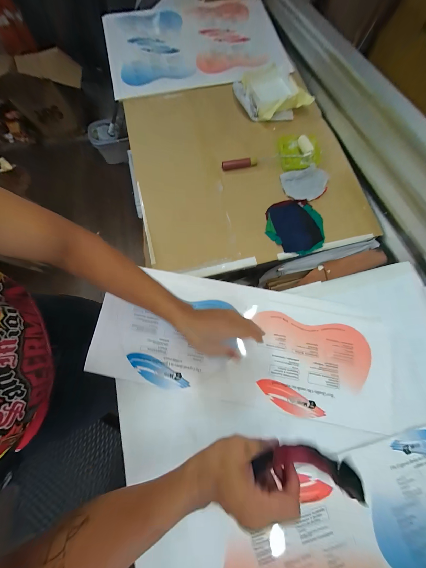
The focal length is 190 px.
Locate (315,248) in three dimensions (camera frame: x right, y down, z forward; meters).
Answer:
(0.304, -0.105, 0.575)

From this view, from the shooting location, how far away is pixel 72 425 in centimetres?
70.7

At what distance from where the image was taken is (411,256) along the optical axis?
591 mm

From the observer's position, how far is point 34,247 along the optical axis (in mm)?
254

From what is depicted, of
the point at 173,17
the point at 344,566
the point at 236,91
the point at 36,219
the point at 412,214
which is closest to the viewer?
the point at 36,219

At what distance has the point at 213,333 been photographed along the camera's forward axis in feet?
1.10

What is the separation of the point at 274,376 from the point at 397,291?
1.296ft

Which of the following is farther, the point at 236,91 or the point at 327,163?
the point at 236,91

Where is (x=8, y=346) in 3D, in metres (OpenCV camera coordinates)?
(-0.267, 0.081, 0.251)

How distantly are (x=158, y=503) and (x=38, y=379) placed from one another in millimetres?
244

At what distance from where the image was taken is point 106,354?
1.475 ft

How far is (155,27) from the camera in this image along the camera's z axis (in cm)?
75.2

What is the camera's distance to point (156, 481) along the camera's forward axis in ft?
0.84

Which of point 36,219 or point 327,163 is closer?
point 36,219

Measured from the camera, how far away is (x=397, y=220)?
0.60 m

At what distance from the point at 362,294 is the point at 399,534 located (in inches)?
18.91

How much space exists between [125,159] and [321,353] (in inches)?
66.57

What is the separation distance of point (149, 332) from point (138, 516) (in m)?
0.30

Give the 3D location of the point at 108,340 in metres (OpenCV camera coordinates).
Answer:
(-0.247, 0.134, 0.457)

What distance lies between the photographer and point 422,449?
0.42 m

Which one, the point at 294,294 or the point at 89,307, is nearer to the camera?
the point at 294,294

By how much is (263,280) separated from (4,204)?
24.28 inches

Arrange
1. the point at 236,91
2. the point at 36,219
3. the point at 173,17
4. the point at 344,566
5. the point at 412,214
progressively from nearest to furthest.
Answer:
the point at 36,219 → the point at 344,566 → the point at 412,214 → the point at 236,91 → the point at 173,17
